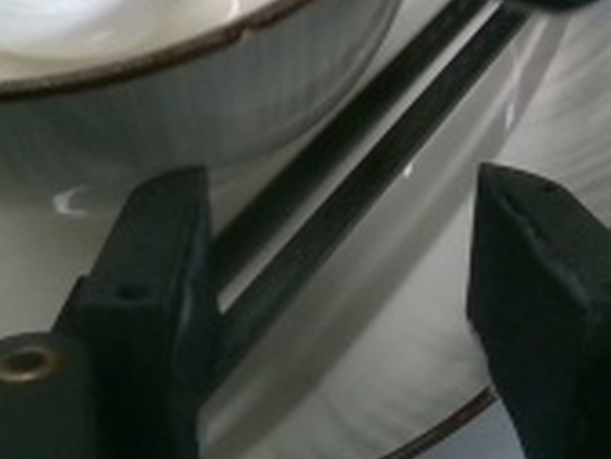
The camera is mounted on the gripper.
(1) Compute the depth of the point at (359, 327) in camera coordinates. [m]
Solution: 0.142 meters
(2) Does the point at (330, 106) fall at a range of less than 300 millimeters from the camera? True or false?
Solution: True
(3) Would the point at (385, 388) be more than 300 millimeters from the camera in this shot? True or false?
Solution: False
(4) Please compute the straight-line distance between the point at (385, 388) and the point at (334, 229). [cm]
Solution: 3.3 centimeters
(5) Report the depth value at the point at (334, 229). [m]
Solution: 0.150 meters
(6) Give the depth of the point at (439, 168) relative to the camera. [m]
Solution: 0.158 meters
